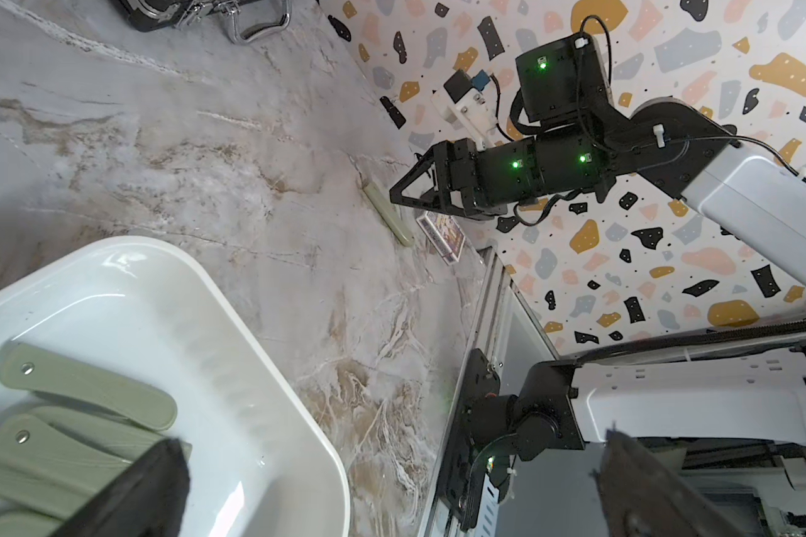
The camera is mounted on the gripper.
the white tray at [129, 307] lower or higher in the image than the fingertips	higher
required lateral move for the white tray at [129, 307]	left
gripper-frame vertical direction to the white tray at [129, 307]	down
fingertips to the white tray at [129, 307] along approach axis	169 mm
